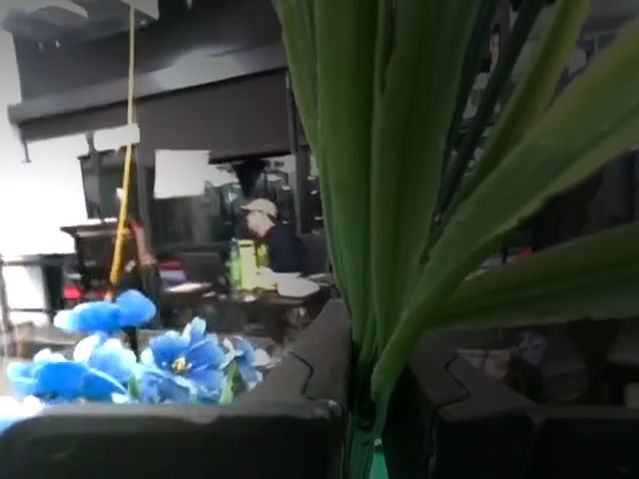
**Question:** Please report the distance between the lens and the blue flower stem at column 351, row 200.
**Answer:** Around 0.09 m

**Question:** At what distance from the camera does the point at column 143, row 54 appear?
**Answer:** Around 3.62 m

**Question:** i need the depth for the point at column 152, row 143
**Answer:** Around 3.68 m

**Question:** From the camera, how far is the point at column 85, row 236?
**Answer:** Around 2.21 m

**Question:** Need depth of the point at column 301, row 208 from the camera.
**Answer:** Around 3.42 m

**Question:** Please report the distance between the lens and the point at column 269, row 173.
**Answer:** Around 3.49 m

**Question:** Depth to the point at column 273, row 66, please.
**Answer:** Around 3.27 m

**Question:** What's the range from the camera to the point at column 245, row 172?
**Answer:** Around 3.56 m

